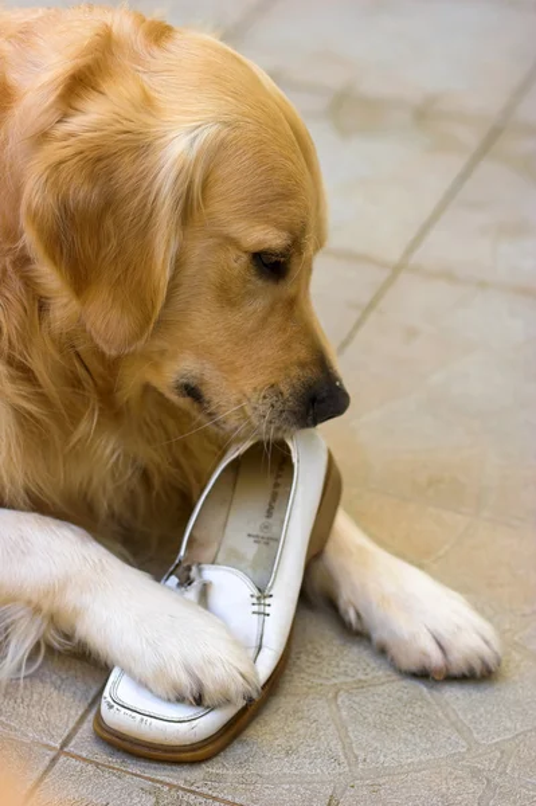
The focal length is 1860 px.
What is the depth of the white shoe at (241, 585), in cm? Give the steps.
Opposite edges: (314, 429), (148, 759)
Physical size across the line of sight: about 25.9 cm
Size in the image = sqrt((314 - 148)^2 + (759 - 429)^2) = 369 px
Distance = focal length * physical size / size in the image = 1860 * 25.9 / 369 = 130.6 cm
